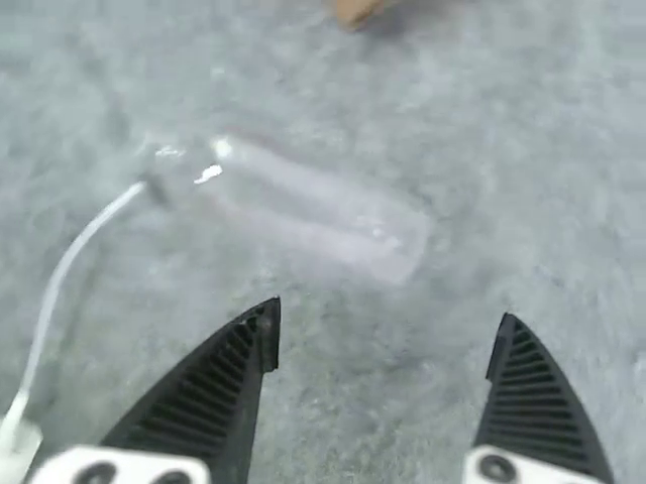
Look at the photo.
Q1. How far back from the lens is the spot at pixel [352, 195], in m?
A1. about 0.217 metres

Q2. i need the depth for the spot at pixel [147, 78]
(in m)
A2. about 0.183 metres

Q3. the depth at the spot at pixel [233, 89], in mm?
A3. about 194 millimetres

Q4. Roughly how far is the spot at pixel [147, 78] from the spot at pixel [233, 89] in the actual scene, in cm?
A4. about 3.4 centimetres

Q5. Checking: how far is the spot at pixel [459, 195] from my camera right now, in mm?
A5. about 238 millimetres

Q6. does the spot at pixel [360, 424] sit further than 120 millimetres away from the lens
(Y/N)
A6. Y

